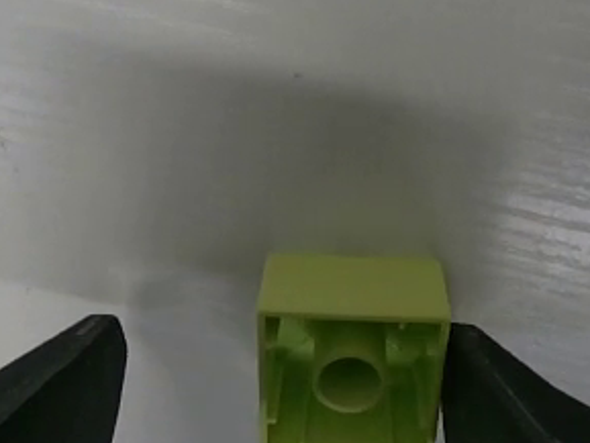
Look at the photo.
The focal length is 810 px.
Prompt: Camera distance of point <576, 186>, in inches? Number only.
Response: 5.6

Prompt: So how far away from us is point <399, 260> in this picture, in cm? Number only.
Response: 14.7

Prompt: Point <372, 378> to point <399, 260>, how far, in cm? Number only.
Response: 2.2

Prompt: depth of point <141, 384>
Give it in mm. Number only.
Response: 169

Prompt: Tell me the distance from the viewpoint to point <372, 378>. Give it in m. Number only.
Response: 0.139

